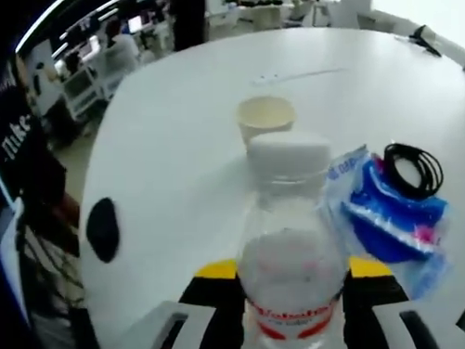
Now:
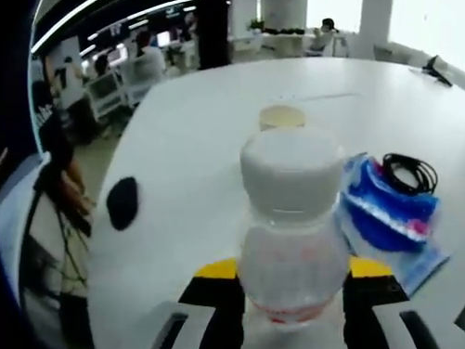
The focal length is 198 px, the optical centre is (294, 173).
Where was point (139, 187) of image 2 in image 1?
[117, 208]
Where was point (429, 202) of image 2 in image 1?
[436, 207]
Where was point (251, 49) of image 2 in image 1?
[227, 24]
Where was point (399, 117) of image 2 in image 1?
[393, 94]
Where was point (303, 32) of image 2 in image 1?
[281, 2]
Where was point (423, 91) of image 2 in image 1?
[411, 61]
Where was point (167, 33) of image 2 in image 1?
[138, 18]
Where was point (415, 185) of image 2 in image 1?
[418, 181]
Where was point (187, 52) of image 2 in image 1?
[161, 34]
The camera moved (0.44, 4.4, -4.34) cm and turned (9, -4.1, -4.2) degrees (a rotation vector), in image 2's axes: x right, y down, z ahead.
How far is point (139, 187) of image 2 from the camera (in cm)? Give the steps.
In image 1: (117, 208)
Lens distortion: too large to triangulate
Estimated depth: about 26.6 cm
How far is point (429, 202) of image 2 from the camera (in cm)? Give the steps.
In image 1: (436, 207)
Lens distortion: too large to triangulate
Estimated depth: about 21.1 cm
